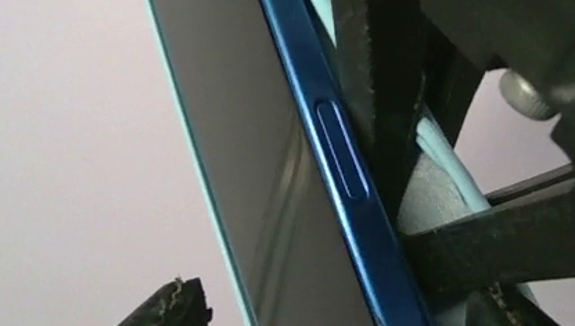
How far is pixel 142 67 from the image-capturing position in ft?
1.52

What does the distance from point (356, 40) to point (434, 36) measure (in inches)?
0.60

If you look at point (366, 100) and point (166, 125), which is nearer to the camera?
point (366, 100)

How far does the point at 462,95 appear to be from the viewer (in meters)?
0.11

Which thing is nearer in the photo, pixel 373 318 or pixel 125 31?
pixel 373 318

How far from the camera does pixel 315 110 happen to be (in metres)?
0.10

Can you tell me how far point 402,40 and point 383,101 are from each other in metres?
0.01

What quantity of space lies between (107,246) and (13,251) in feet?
0.31

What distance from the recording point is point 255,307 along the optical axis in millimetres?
152

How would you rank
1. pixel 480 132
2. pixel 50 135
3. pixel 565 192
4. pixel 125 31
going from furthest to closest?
pixel 50 135 → pixel 125 31 → pixel 480 132 → pixel 565 192

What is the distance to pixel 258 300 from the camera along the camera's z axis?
14.9cm

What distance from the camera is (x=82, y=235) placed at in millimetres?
533

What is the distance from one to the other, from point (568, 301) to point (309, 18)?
419 millimetres

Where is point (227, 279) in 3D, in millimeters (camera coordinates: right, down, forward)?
(-48, 95, 515)

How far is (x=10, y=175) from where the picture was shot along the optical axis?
527mm

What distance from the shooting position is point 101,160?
50.0cm

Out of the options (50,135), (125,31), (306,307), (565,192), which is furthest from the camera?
(50,135)

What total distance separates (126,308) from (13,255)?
11.3cm

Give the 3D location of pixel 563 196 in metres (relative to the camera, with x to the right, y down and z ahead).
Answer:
(0.029, 0.004, 0.063)

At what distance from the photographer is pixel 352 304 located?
104 mm

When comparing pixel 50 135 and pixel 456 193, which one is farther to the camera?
pixel 50 135

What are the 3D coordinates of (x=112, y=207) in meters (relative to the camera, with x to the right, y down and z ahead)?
(-0.144, 0.036, 0.515)

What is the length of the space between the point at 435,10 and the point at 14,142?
1.672 ft
